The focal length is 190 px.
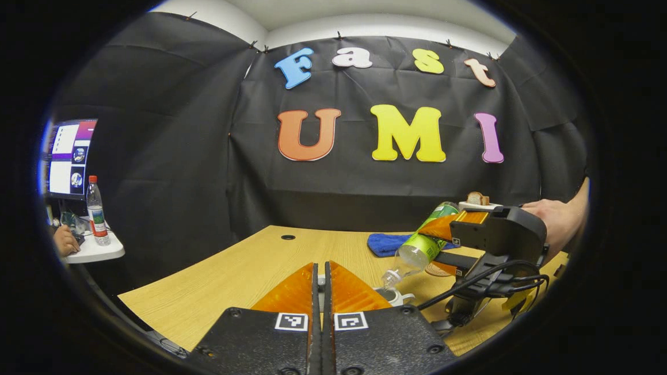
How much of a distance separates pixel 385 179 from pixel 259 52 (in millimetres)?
1259

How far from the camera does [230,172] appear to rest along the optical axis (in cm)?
80.2

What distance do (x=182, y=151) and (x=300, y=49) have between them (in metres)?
0.981

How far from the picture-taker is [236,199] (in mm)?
808

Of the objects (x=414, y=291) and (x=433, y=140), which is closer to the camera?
(x=414, y=291)

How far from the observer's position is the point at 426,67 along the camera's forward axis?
694mm

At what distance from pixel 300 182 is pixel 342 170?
0.185 metres

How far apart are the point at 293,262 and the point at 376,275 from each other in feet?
0.673

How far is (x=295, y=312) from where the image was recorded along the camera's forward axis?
71mm

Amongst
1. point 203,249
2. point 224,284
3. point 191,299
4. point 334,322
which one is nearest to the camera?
point 334,322

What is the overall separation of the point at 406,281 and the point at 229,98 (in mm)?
1155

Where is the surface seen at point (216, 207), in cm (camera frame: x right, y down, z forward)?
(-55.0, 11.2, 73.4)

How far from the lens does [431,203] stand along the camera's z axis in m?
0.684

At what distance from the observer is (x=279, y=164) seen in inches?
31.28

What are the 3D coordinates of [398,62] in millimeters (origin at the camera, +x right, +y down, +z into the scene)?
(372, -759, 730)

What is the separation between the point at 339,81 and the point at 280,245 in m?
0.883

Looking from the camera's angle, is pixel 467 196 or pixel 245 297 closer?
pixel 245 297

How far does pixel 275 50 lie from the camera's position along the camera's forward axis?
857 mm

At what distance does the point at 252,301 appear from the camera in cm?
23.3

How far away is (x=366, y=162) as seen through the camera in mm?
737

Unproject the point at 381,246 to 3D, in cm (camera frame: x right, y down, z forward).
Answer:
(14.0, 19.0, 48.6)

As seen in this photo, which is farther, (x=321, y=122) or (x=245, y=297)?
(x=321, y=122)

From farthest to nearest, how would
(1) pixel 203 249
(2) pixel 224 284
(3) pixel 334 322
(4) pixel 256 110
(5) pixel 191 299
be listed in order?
(4) pixel 256 110
(1) pixel 203 249
(2) pixel 224 284
(5) pixel 191 299
(3) pixel 334 322
